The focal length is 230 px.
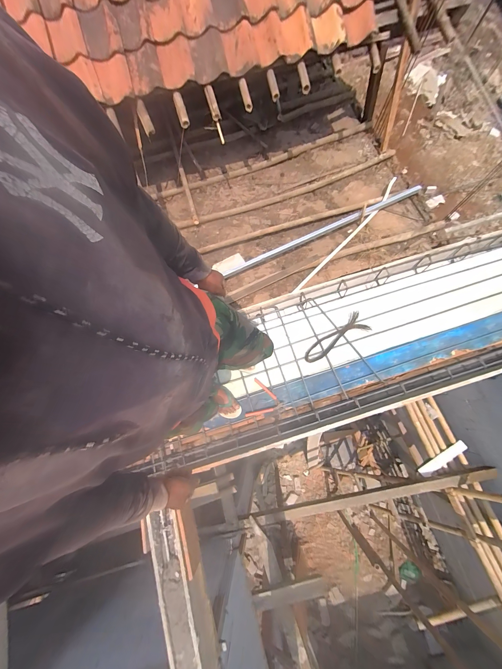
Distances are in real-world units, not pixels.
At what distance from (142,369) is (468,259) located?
6.798ft

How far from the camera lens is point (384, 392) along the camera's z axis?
1376mm

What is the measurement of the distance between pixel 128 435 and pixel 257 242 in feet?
6.776

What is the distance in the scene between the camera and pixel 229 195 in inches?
86.93

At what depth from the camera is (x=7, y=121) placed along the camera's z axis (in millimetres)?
129

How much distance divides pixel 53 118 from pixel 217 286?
516mm

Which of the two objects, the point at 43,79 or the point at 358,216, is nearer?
the point at 43,79

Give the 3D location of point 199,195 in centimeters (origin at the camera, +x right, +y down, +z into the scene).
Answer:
(-48.6, -132.0, 219.9)

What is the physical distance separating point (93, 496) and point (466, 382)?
1626mm

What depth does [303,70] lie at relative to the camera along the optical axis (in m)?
1.559

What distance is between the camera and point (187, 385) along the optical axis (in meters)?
0.327

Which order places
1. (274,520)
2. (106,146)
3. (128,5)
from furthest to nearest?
(274,520)
(128,5)
(106,146)

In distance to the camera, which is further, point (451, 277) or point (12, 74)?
point (451, 277)

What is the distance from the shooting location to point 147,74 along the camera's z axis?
151.3cm

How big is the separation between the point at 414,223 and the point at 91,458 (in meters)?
2.654

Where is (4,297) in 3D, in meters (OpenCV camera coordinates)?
(-0.130, -0.019, 0.123)

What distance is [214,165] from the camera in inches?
91.61

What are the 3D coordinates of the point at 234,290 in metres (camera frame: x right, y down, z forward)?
(-0.133, -0.367, 1.916)

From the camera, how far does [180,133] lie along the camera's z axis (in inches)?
84.99

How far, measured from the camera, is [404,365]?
4.362 feet

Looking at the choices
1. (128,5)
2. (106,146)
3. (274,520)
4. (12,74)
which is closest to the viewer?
(12,74)

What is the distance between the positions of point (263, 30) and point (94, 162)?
2170 millimetres

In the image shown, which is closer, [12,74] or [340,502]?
[12,74]
